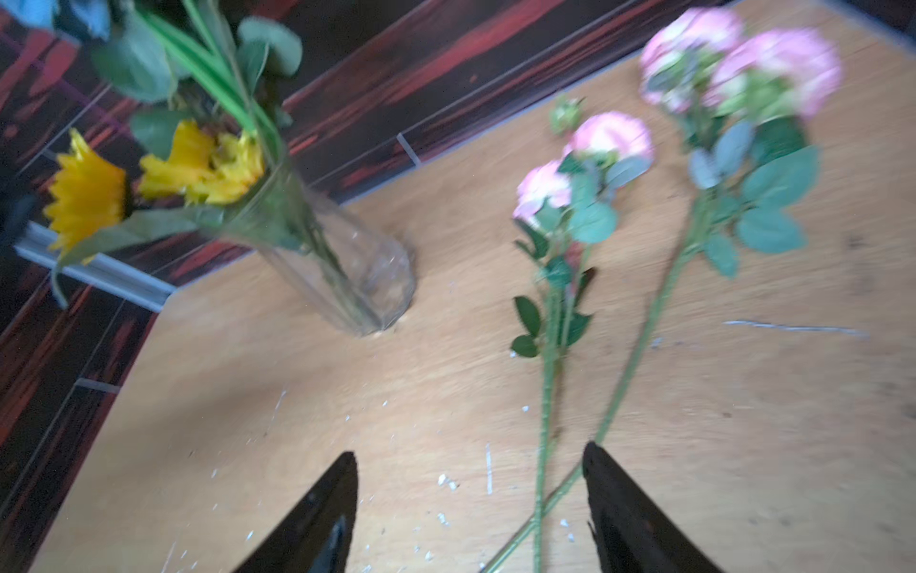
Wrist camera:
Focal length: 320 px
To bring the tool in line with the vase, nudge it left.
